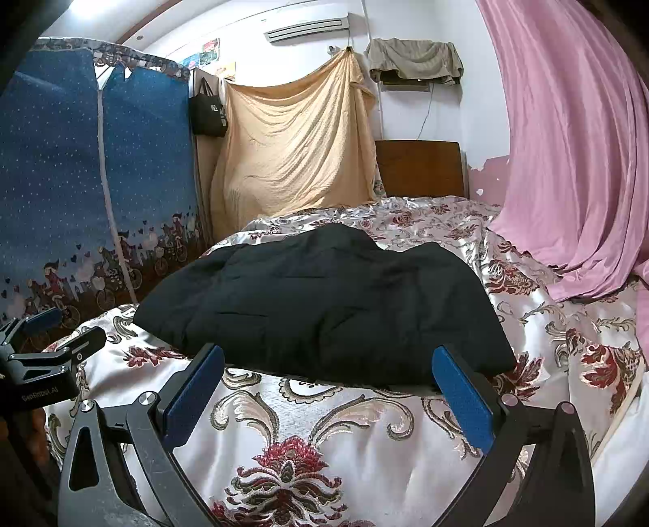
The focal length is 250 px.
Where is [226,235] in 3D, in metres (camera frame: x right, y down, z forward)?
(-0.671, -0.269, 1.579)

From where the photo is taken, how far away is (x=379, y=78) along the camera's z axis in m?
1.486

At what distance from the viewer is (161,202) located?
1000 millimetres

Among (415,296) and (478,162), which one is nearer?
(415,296)

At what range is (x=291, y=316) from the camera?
0.869ft

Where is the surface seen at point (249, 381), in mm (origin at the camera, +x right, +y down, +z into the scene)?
(-67, 93, 199)

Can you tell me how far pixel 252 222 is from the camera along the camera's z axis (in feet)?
3.347

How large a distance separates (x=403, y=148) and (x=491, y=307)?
5.960 ft

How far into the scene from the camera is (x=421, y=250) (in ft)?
1.340

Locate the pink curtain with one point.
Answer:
[568, 142]

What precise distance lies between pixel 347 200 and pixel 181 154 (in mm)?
1114

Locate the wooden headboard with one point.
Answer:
(420, 168)

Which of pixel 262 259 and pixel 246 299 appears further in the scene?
pixel 262 259

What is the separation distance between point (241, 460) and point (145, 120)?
139.7cm

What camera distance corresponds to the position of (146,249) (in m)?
0.916

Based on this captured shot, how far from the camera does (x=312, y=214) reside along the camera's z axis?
1255 millimetres

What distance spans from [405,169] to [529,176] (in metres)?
1.169

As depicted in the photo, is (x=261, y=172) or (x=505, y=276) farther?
(x=261, y=172)

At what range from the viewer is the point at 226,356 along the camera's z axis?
0.903 ft
